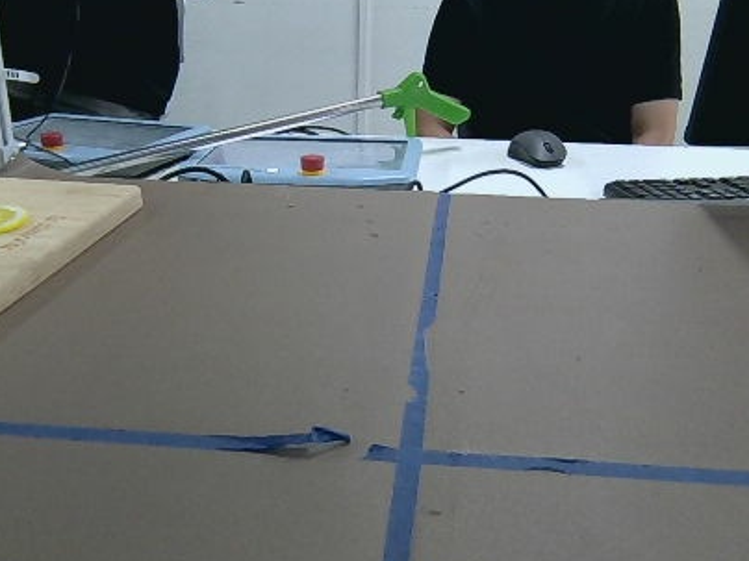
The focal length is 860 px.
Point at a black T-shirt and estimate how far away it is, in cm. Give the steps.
Location: (560, 62)
Endpoints: (429, 44), (679, 44)
Apparent size = 679 - 429 = 250 px
Physical size ≈ 46.4 cm
Depth = focal length * physical size / apparent size = 860 * 46.4 / 250 = 159.6 cm
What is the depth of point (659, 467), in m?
0.356
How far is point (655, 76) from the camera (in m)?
1.570
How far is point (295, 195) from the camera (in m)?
0.706
